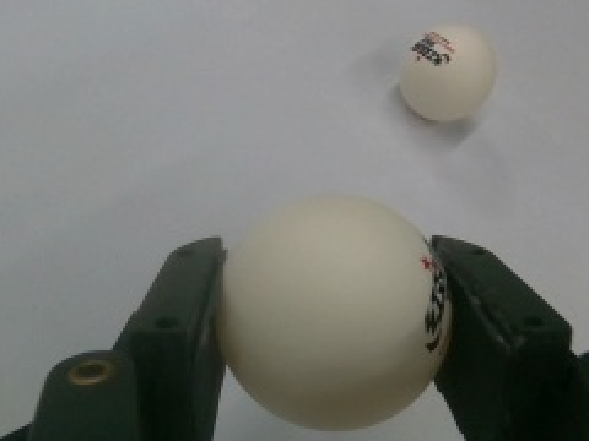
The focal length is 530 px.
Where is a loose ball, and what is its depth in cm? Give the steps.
Pixel: (447, 69)
Endpoints: (447, 25), (447, 121)
Span in the image = 121 - 25 = 96 px
Real span ≈ 3.8 cm
Distance = focal length * real span / span in the image = 530 * 3.8 / 96 = 21.0 cm
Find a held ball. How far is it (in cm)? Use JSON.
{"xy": [332, 314], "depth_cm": 6.6}
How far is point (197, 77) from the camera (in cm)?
22.1
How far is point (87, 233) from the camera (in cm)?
17.9
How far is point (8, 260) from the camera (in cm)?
16.9
